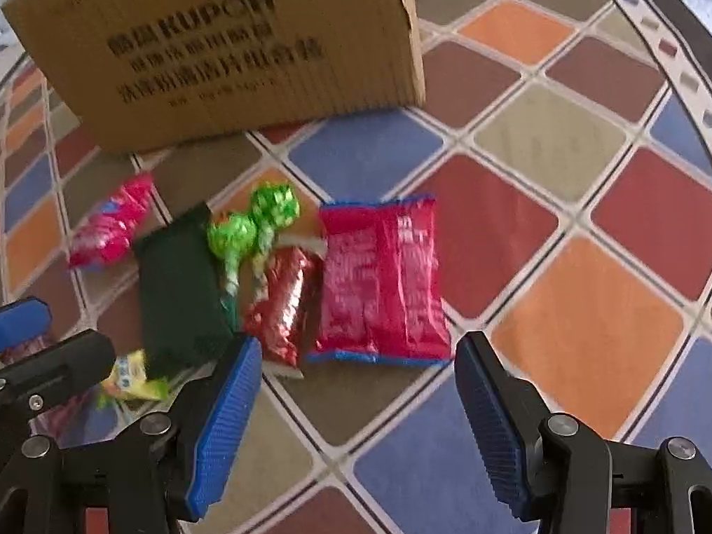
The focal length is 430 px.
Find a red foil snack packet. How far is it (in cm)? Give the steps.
Location: (380, 299)
Opposite edges: (323, 289), (437, 279)
Size in pixels = sqrt((437 - 323)^2 + (289 - 279)^2) = 114 px
Physical size ≈ 4.6 cm
Depth = focal length * physical size / size in pixels = 430 * 4.6 / 114 = 17.4 cm
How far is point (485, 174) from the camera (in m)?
0.207
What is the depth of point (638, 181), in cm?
18.4
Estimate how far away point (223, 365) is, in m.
0.100
